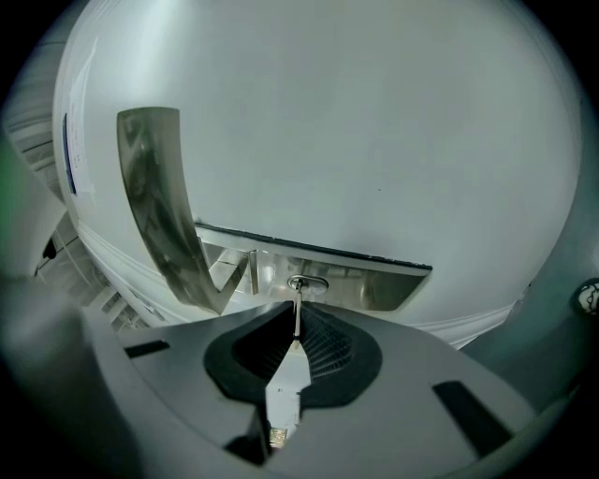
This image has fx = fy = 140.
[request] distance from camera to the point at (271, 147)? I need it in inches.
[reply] 3.4 inches.
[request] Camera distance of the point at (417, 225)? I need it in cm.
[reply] The depth is 9.9 centimetres.
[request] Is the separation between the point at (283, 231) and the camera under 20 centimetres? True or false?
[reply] true
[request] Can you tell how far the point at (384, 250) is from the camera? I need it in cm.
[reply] Roughly 11.3 centimetres.
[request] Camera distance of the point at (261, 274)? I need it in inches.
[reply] Estimated at 5.1 inches.
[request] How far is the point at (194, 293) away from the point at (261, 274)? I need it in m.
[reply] My estimate is 0.061 metres.
